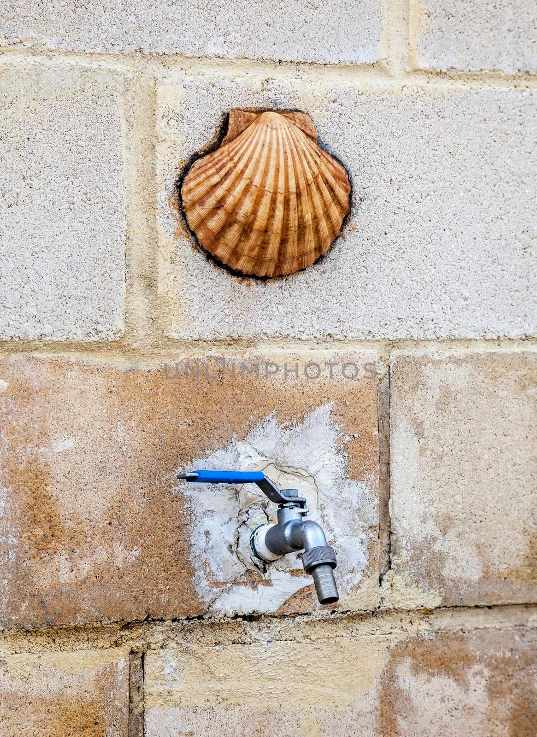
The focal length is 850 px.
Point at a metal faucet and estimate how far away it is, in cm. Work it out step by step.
Pixel: (283, 530)
Endpoints: (191, 471), (338, 593)
Size in the image = sqrt((338 - 191)**2 + (593 - 471)**2) = 191 px
Real size ~ 13.1 cm
Distance from the camera = focal length * real size / size in the image = 850 * 13.1 / 191 = 58.3 cm
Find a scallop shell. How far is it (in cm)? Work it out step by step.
Pixel: (265, 195)
Endpoints: (221, 262), (313, 125)
Size in the image = sqrt((313 - 221)**2 + (262 - 125)**2) = 165 px
Real size ~ 12.1 cm
Distance from the camera = focal length * real size / size in the image = 850 * 12.1 / 165 = 62.3 cm
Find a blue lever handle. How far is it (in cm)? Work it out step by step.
Pixel: (224, 477)
Endpoints: (177, 477), (264, 477)
Size in the image = 264 - 177 = 87 px
Real size ~ 6.0 cm
Distance from the camera = focal length * real size / size in the image = 850 * 6.0 / 87 = 58.6 cm
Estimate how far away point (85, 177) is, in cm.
62.4
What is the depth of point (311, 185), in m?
0.618
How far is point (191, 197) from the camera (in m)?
0.627
